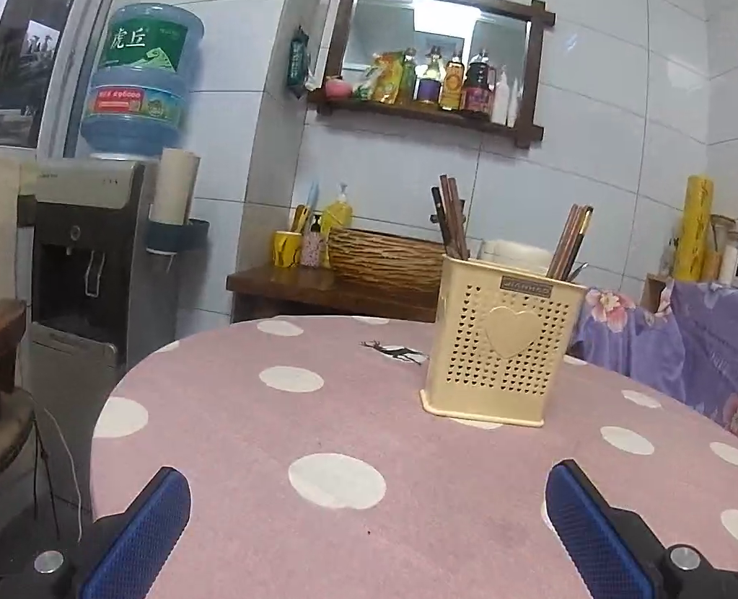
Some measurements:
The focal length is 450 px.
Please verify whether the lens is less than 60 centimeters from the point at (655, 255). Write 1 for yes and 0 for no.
0
